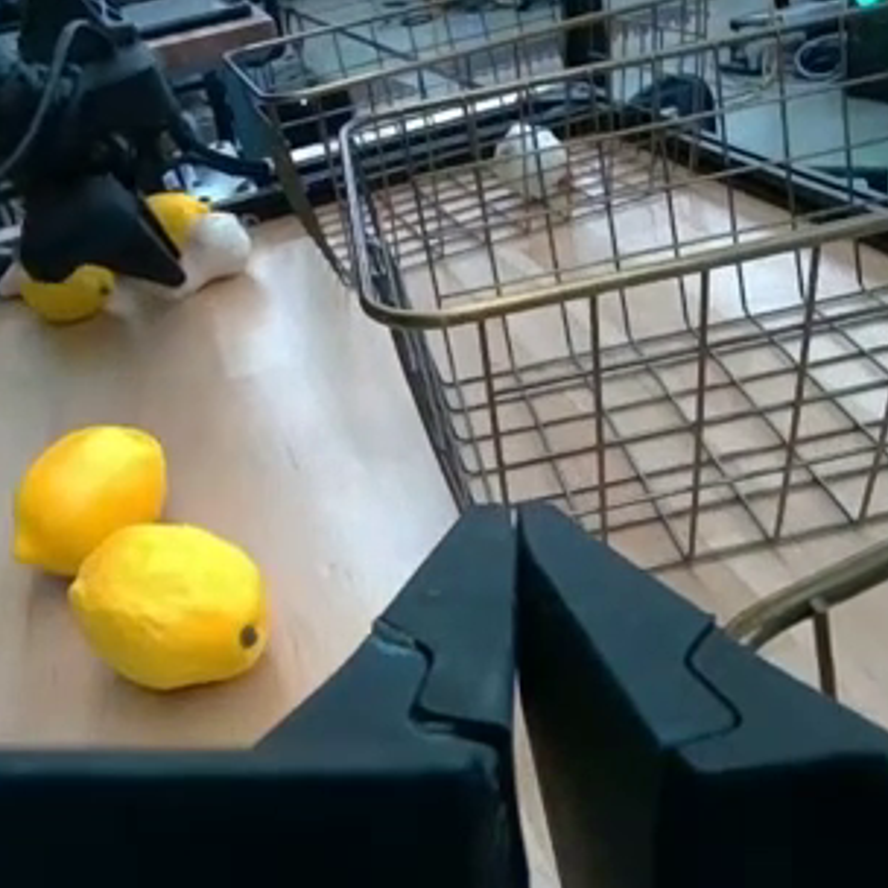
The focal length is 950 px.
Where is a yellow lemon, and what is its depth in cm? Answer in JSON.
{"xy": [167, 597], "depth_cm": 28.6}
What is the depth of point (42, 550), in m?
0.345
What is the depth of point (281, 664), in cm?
30.2
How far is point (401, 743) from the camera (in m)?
0.057
